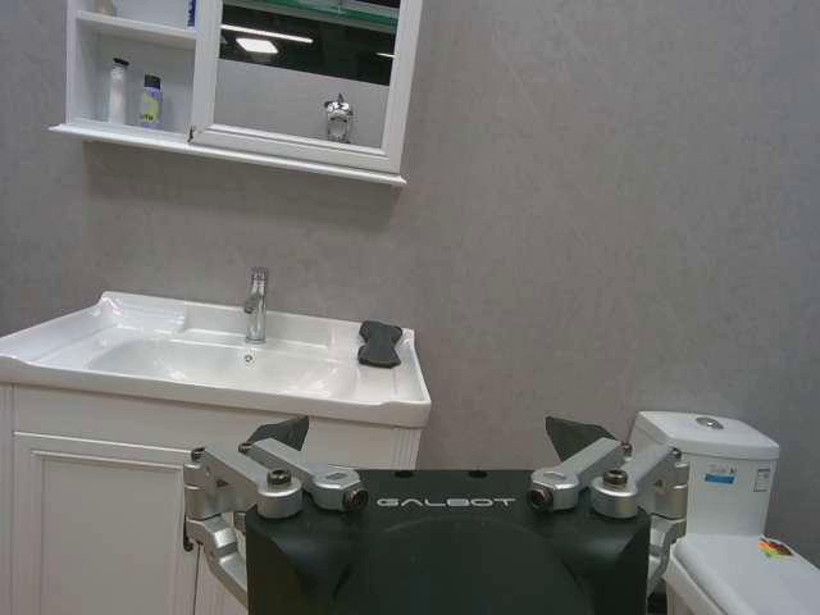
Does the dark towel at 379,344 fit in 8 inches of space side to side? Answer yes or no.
yes
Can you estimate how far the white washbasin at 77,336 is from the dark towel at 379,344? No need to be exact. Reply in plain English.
Best guess: 26 inches.
